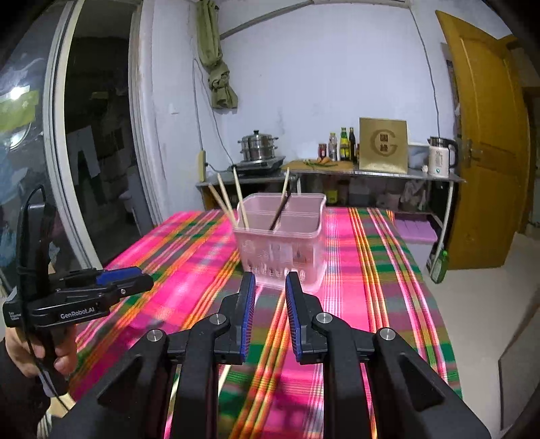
need distance the spot at 399,127 to the green cloth at 219,81
In m, please. Roughly is fine. Number only.

1.39

need distance the spot at 164,327 to the spot at 156,388
In m, please. Roughly is fine. Number only.

0.30

need distance the spot at 333,79 to the spot at 419,132
In m, please. Roughly is fine. Number only.

0.78

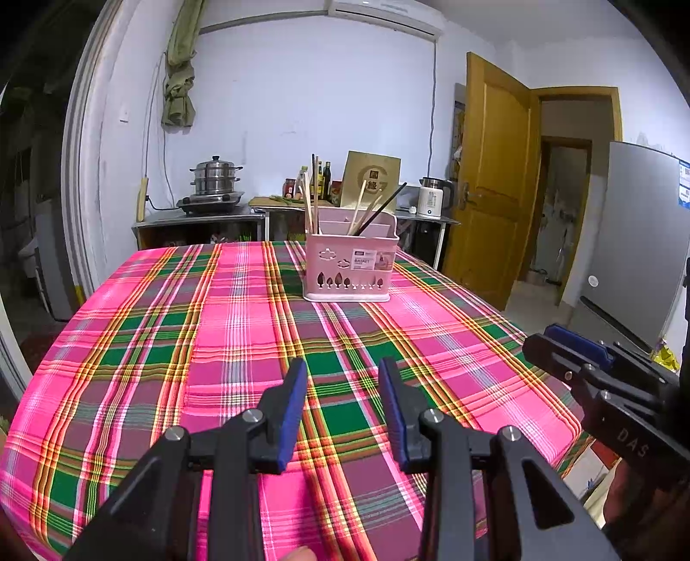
need distance the table at 130,367 to the spot at 501,278
In m, please. Roughly is fine. Number only.

2.27

need distance the spot at 302,208 to the steel steamer pot at 214,178
In m, please. Roughly is fine. Number only.

0.52

need distance the pink plastic basket at 349,263 to the spot at 124,315
In m, please. Roughly is fine. Number only.

0.38

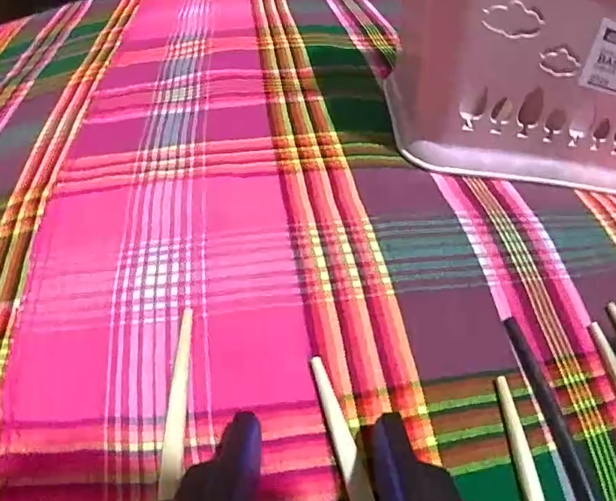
need distance the pink utensil basket at 546,40 to the spot at 583,424
In m, please. Roughly is fine. Number only.

0.14

need distance the pale chopstick at 359,490 to the dark chopstick at 549,413
In m, please. Roughly is fine. Number only.

0.07

need distance the spot at 592,448 to the spot at 597,278
In m, please. Roughly is fine. Number only.

0.07

